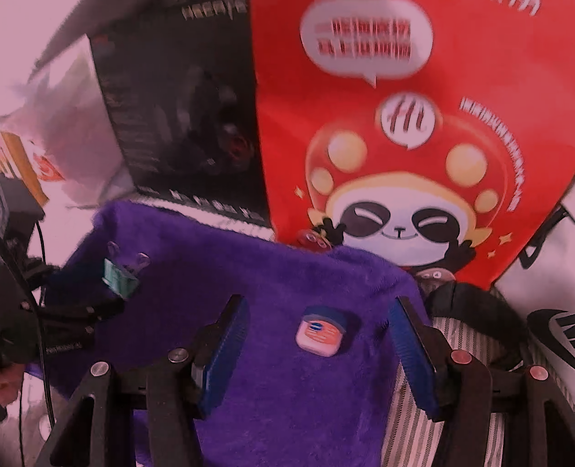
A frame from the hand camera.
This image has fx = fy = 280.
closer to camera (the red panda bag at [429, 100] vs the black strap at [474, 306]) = the red panda bag
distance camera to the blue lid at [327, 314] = 21.1 cm
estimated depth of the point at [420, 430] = 16.1 cm
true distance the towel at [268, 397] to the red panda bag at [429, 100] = 23.0 cm
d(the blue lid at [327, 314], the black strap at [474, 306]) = 13.3 cm
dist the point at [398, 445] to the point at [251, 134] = 27.3 cm
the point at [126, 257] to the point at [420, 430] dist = 33.0 cm
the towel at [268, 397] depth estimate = 18.8 cm
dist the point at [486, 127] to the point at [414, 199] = 7.3 cm
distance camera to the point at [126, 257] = 28.0 cm
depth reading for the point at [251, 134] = 21.8 cm
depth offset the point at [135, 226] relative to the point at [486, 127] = 15.9 cm
